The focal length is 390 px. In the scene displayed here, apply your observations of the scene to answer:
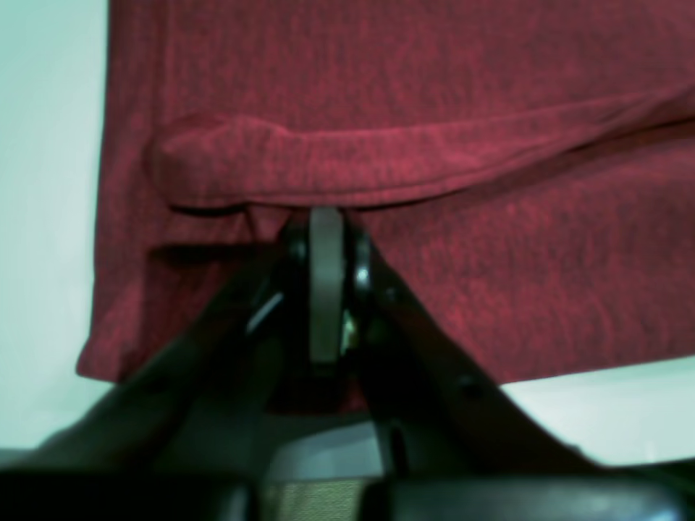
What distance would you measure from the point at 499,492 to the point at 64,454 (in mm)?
52

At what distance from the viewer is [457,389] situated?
0.209 ft

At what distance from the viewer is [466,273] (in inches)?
5.15

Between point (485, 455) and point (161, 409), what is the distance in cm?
4.6

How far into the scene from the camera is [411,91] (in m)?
0.151

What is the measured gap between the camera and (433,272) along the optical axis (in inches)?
5.11

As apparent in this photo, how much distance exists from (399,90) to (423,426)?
0.124m

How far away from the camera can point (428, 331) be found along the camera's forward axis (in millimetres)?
77

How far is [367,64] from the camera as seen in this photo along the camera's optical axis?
150mm

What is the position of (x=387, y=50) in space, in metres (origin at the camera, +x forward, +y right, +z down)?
(0.151, 0.015, -0.080)

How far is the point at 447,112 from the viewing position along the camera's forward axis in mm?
152

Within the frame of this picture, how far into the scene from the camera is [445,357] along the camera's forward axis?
0.231 ft

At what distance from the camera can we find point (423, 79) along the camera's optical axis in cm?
15.2

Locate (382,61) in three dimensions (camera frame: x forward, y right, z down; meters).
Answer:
(0.150, 0.013, -0.075)

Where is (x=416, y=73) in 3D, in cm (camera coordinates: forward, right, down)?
(15.2, 2.6, -7.1)
